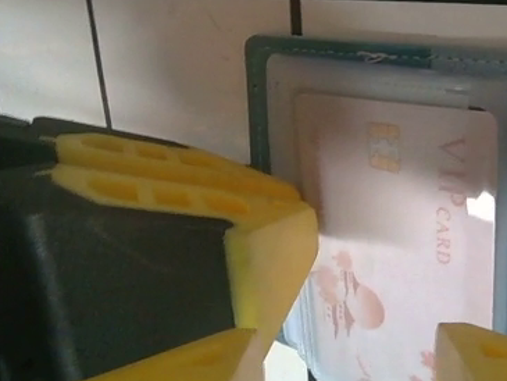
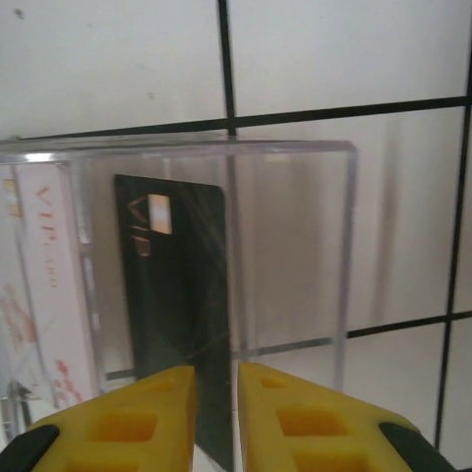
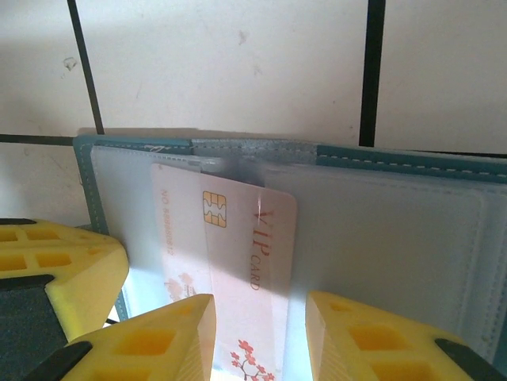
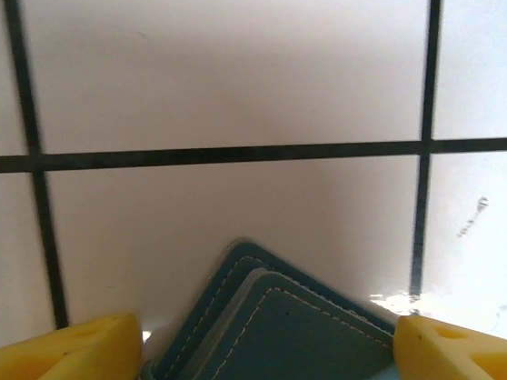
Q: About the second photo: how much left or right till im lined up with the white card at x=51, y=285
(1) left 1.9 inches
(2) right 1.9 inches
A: (1) left 1.9 inches
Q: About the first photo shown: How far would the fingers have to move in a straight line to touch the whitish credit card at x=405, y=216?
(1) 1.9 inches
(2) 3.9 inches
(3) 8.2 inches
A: (1) 1.9 inches
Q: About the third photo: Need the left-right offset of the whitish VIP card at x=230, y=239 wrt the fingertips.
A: left 0.4 inches
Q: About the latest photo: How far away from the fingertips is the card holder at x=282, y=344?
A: 0.2 inches
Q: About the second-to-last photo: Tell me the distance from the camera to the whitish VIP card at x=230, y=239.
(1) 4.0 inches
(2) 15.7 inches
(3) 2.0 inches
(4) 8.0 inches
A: (1) 4.0 inches
